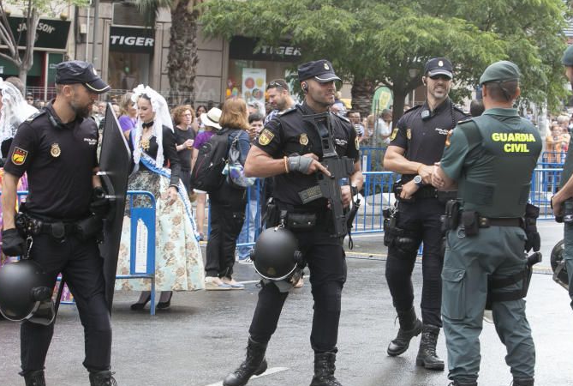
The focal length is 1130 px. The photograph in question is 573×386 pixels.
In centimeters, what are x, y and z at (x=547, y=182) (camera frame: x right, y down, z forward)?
(475, -19, 2052)

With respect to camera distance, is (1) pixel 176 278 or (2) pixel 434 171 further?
(1) pixel 176 278

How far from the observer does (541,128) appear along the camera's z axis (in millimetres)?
27883

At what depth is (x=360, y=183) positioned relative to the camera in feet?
23.0

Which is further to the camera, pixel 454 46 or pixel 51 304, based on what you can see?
pixel 454 46

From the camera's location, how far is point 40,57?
33.1 m

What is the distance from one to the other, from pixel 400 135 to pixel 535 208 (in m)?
1.81

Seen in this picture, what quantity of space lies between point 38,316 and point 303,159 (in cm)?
174

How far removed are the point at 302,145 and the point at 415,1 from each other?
1754cm

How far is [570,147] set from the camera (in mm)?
6605

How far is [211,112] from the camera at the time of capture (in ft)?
40.6

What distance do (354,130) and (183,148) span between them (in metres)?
5.47

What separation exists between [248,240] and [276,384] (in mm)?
6430

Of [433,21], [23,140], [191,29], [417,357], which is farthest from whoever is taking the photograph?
[191,29]

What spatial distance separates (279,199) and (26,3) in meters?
19.0

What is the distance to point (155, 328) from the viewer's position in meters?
9.11

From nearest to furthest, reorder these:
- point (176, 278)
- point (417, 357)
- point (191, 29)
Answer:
1. point (417, 357)
2. point (176, 278)
3. point (191, 29)

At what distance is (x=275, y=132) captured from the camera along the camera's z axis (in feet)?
22.2

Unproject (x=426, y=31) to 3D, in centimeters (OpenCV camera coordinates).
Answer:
(277, -318, 2232)

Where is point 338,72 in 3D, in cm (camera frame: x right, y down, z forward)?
(115, -265, 2491)

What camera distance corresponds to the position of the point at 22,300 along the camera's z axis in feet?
19.3

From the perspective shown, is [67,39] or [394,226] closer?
[394,226]

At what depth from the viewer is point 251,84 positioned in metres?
36.8
